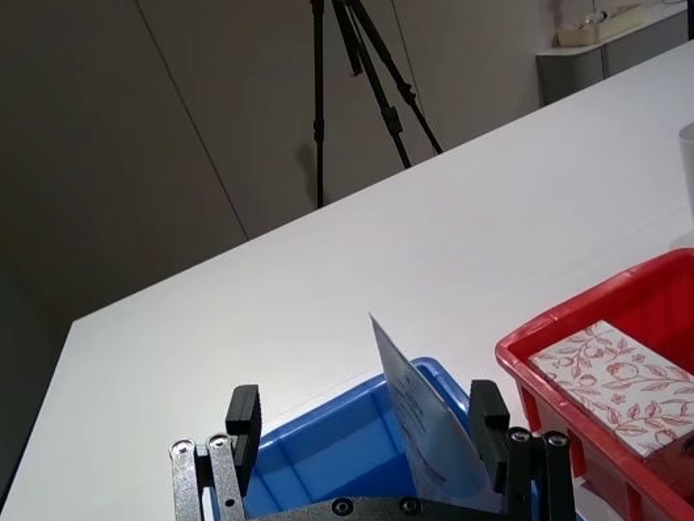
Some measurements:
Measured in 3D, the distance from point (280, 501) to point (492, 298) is 0.317 m.
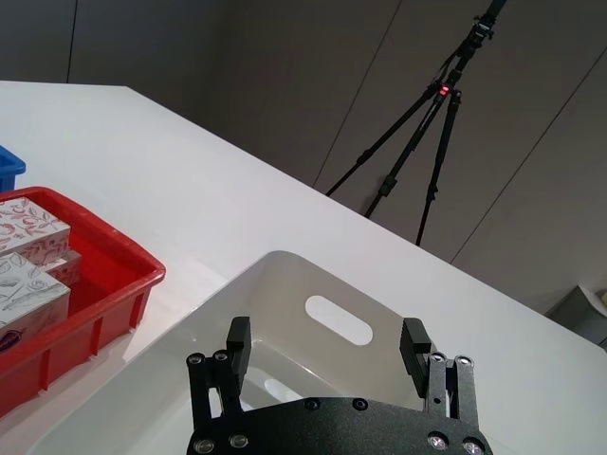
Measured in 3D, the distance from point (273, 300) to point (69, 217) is 0.254 m.
